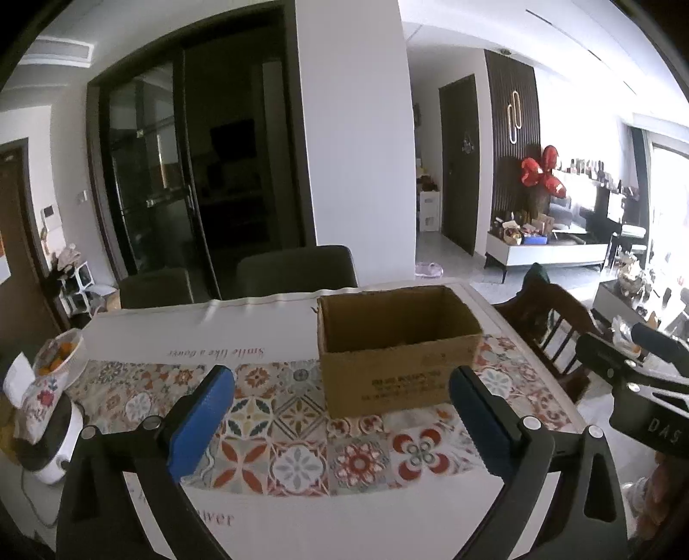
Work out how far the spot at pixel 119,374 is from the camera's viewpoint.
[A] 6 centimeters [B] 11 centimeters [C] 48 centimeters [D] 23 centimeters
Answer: C
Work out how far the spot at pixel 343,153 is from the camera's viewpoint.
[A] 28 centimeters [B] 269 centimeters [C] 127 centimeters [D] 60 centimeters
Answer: C
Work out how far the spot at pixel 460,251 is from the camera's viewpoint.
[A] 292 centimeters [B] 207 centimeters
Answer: A
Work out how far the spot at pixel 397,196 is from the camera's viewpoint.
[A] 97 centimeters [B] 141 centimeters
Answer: B
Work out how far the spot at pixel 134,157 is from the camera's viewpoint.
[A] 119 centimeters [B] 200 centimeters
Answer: A
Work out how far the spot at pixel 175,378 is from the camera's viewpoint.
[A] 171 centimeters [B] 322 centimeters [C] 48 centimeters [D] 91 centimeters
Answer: C
